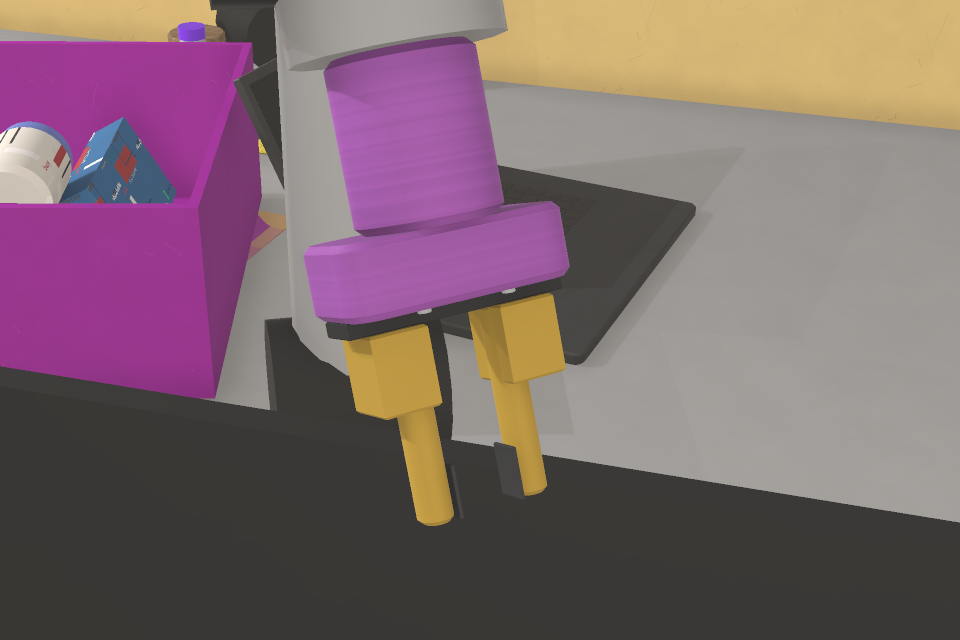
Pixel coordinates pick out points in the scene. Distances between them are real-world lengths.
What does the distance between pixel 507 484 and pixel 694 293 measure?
2.585 feet

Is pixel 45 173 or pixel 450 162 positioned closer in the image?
pixel 450 162

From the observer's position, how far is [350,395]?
0.852m

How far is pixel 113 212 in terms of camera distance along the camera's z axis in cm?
100.3

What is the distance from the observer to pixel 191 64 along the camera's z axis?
135.2 cm

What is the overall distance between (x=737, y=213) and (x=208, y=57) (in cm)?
57.5

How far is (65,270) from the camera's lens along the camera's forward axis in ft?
3.363

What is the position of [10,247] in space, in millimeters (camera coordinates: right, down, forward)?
(-356, -55, 1013)

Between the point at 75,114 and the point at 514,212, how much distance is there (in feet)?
3.303

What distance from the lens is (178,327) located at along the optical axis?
105.4 centimetres

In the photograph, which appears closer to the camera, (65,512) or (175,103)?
(65,512)

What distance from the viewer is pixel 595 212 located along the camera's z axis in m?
1.394

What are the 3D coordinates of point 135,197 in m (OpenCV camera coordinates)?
(-0.331, -0.118, 1.285)

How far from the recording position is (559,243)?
48.6 centimetres

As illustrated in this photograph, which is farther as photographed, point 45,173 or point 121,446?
point 45,173

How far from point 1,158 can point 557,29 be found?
2.664 ft

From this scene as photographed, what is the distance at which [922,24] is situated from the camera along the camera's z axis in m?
1.609
